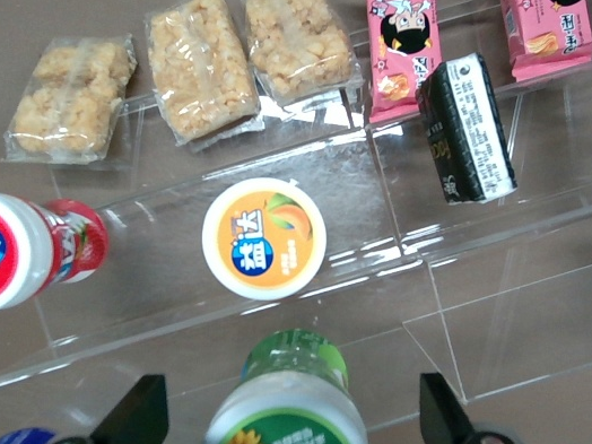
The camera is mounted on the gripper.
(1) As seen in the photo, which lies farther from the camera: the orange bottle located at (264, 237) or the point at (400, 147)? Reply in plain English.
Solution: Of the orange bottle located at (264, 237) and the point at (400, 147), the more remote from the camera is the point at (400, 147).
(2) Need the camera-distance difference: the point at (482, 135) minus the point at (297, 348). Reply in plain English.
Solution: From the viewpoint, the point at (482, 135) is farther than the point at (297, 348) by approximately 3.5 cm.
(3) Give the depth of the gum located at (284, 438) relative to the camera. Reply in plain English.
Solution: Looking through the camera, the gum located at (284, 438) is about 12.9 cm away.
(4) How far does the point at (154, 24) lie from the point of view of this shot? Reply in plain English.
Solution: The z-distance from the camera to the point at (154, 24) is 34.4 cm.
